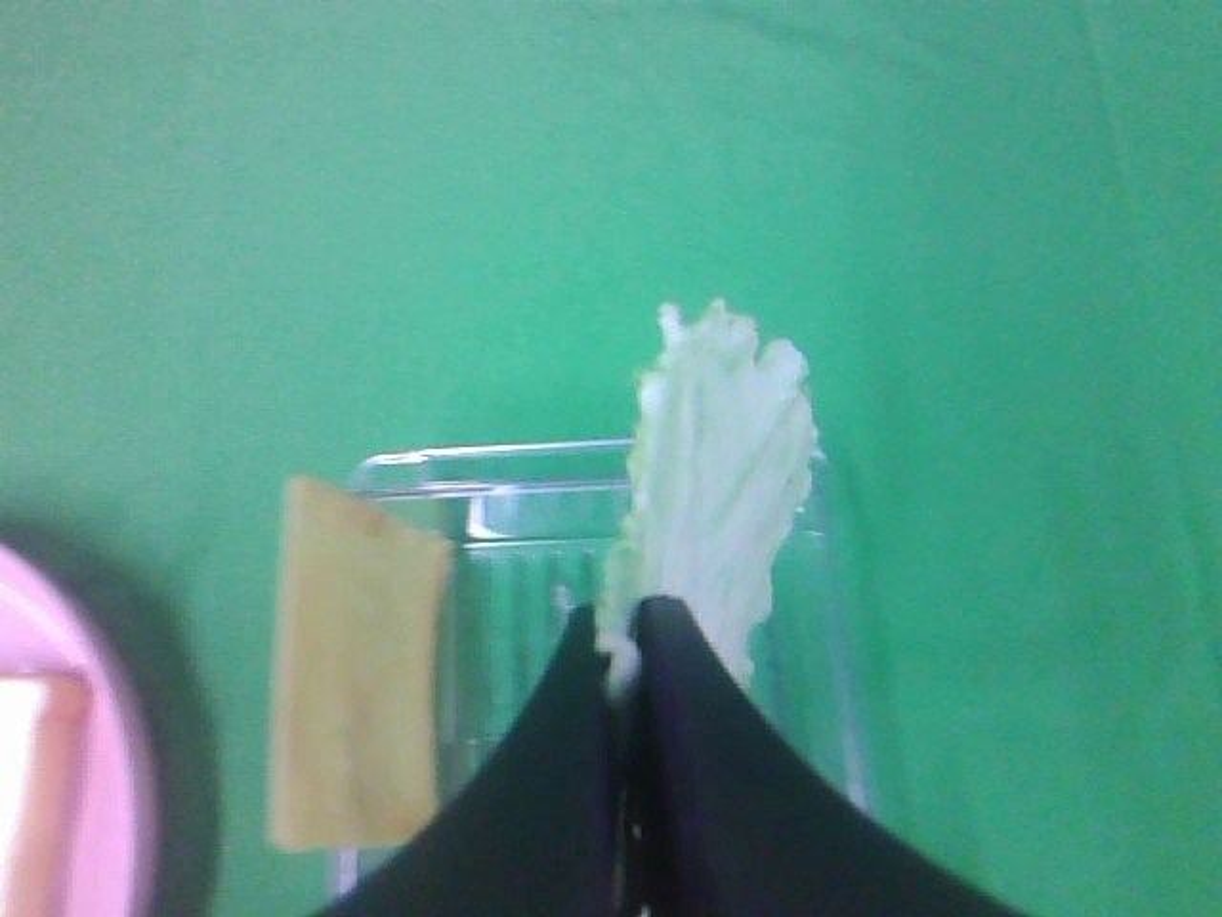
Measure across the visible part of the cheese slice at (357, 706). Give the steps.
Actual size ~ 8.3 cm
Edge pixels: (349, 845), (369, 503)
Size in the image = sqrt((369 - 349)**2 + (845 - 503)**2) = 343 px
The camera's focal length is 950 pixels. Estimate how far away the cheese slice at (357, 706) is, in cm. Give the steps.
Depth = focal length * actual size / size in the image = 950 * 8.3 / 343 = 23.0 cm
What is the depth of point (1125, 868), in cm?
26.4
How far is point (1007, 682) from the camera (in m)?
0.282
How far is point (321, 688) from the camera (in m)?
0.227
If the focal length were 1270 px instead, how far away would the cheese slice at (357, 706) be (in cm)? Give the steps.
Depth = focal length * actual size / size in the image = 1270 * 8.3 / 343 = 30.7 cm
